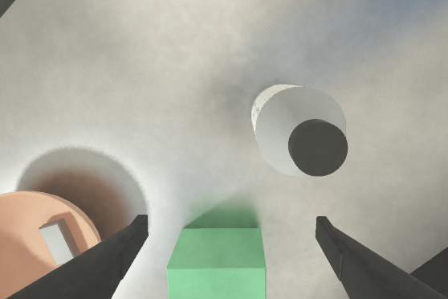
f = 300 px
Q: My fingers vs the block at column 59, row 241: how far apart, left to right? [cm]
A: left: 19 cm
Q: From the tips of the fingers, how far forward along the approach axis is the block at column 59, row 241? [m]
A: approx. 0.18 m
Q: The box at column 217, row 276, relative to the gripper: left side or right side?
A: left
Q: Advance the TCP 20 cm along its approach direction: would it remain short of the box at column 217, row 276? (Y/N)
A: N
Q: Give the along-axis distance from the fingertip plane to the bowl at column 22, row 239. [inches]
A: approx. 8 in
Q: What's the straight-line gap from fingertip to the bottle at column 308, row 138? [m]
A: approx. 0.06 m
